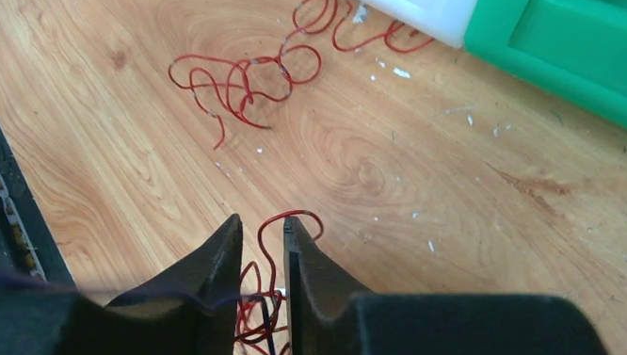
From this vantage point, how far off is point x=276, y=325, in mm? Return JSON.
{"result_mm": 182}

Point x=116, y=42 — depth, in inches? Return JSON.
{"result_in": 11.0}

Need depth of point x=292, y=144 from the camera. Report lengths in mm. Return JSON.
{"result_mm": 202}

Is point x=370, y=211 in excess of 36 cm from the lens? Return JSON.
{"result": false}

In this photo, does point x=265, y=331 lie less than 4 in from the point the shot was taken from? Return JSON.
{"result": false}

